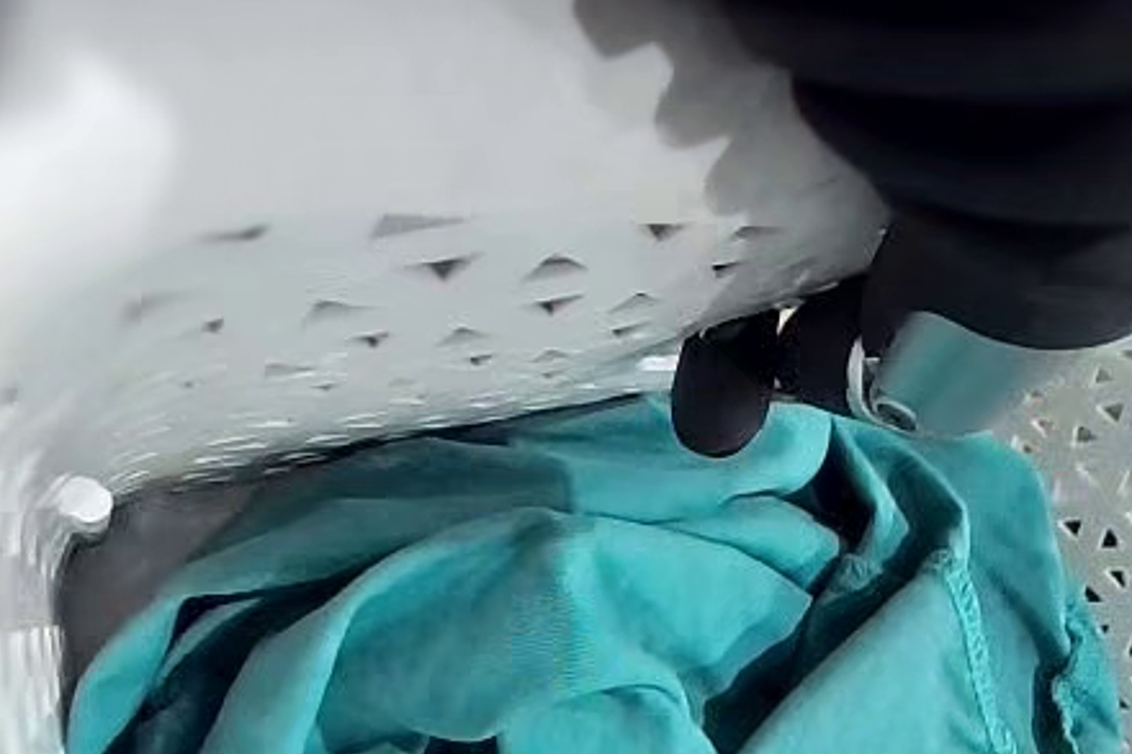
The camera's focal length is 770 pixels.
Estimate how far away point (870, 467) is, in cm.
18.8
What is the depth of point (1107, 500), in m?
0.21
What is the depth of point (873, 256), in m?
0.09
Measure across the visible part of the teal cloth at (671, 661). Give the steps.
True size ~ 22.6 cm
Opposite edges: (88, 661), (1110, 661)
Apparent size = 1110 - 88 = 1022 px
